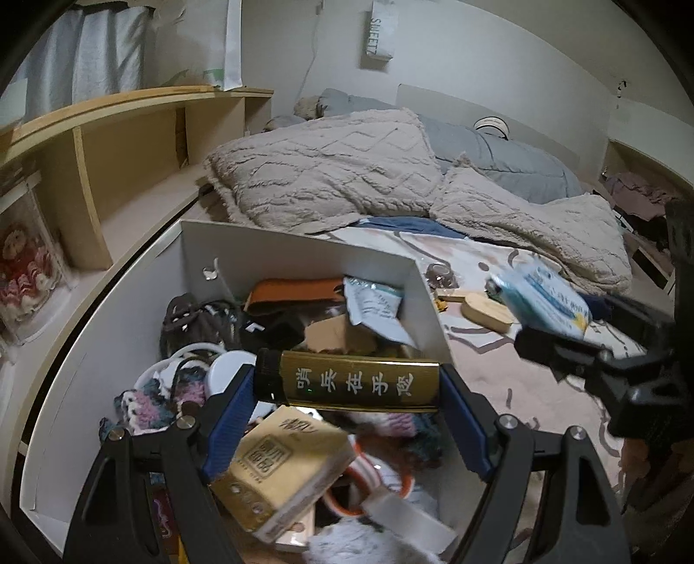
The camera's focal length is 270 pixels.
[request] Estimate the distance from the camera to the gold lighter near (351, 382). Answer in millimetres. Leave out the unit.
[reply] 106
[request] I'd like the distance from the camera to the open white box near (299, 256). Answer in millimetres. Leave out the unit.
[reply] 274
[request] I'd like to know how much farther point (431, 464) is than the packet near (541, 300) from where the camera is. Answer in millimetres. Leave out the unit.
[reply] 21
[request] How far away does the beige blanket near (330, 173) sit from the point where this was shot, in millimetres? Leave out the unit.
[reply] 523
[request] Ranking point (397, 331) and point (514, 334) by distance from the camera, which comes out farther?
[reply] point (514, 334)
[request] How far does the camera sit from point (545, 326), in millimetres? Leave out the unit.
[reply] 106
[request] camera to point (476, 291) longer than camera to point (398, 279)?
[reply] Yes.
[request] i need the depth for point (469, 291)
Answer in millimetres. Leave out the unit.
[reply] 418
